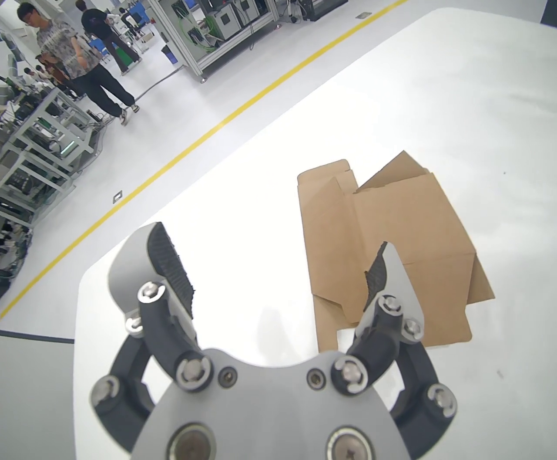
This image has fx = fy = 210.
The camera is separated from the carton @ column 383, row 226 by 18 cm.
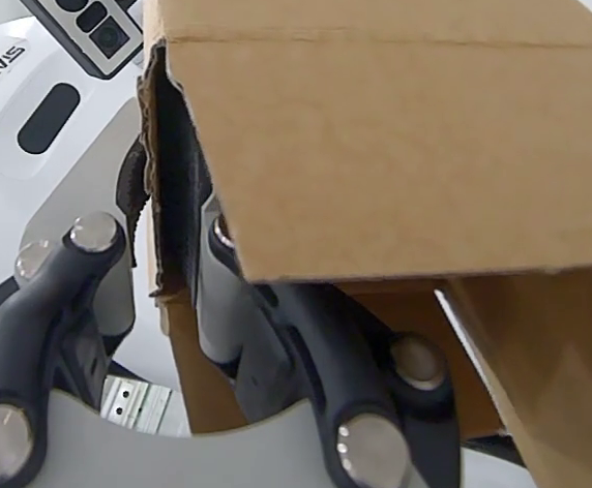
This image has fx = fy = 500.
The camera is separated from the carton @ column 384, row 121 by 8 cm.
